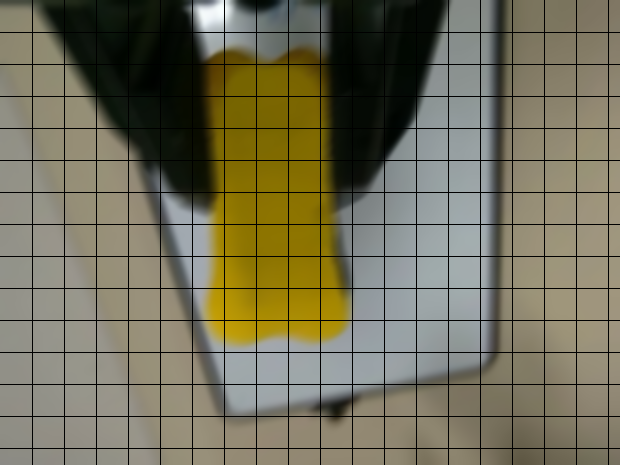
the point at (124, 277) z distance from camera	240 millimetres
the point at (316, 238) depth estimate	85 millimetres
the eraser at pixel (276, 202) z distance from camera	83 millimetres
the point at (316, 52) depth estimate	78 millimetres
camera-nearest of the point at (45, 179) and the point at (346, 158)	the point at (346, 158)
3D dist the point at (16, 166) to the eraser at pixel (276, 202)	220 millimetres
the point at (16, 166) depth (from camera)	222 millimetres
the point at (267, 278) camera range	87 millimetres
